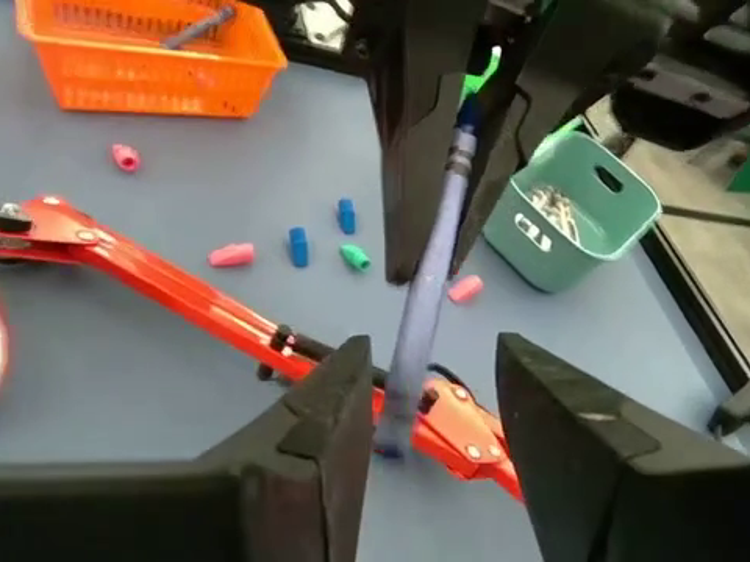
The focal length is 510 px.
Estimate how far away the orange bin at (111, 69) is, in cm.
30.3
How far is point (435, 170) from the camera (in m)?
0.122
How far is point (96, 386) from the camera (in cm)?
23.3
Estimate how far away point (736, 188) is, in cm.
296.8
